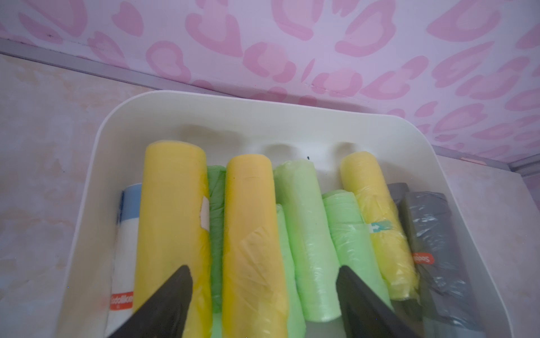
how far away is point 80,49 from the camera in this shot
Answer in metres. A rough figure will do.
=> 0.25 meters
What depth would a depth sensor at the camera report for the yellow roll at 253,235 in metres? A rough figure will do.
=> 0.14 meters
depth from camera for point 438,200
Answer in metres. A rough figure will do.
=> 0.20 meters
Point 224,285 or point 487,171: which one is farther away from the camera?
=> point 487,171
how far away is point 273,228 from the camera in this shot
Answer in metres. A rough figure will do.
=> 0.15 meters
